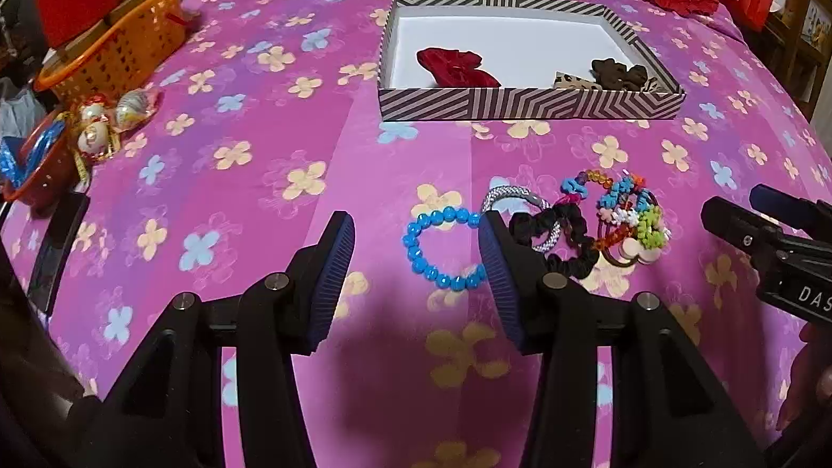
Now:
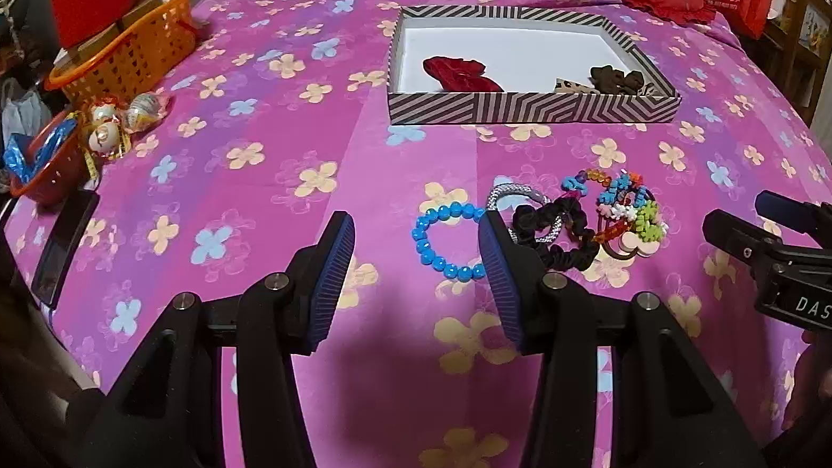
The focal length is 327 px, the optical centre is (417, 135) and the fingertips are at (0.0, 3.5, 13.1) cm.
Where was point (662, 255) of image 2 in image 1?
[663, 263]
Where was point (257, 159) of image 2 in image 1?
[244, 158]
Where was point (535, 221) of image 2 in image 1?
[533, 228]
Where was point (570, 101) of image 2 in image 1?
[571, 97]
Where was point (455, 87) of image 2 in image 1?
[449, 81]
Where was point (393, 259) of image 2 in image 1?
[384, 267]
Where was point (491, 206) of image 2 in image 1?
[488, 209]
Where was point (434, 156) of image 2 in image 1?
[427, 155]
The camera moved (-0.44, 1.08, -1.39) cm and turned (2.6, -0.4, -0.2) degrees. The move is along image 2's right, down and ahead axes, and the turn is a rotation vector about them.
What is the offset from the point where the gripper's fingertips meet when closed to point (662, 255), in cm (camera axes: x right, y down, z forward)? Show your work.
Match in image 1: (663, 263)
Lens distortion: too large to triangulate
Depth ≈ 18.7 cm
Right of the camera ≈ 18.9 cm
Down from the camera ≈ 9.3 cm
From the fingertips = (right, down, depth) − fingertips = (18.9, 9.3, 18.7) − (0.0, 3.5, 13.1) = (18.9, 5.8, 5.6) cm
Is that point where the fingertips would close? no
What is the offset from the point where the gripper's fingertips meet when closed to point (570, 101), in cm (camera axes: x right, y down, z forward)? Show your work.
Match in image 1: (571, 97)
Lens distortion: small
With the camera's turn undone = (571, 97) rotated by (-2.6, 0.4, 0.2) degrees = (573, 112)
Parallax in y = 112 − 101 = 11 px
Pixels from centre = 112 − 135 = -23 px
Depth = (focal length × move down − pixels from centre × move ahead) / parallax = (327 × 1.08 − (-23) × (-1.39)) / 11 = (353.16 − 31.97) / 11 = 321.19 / 11 = 29.2 cm
Right of the camera ≈ 14.9 cm
Down from the camera ≈ -3.3 cm
From the fingertips = (right, down, depth) − fingertips = (14.9, -3.3, 29.2) − (0.0, 3.5, 13.1) = (14.9, -6.8, 16.1) cm
Is that point where the fingertips would close? no
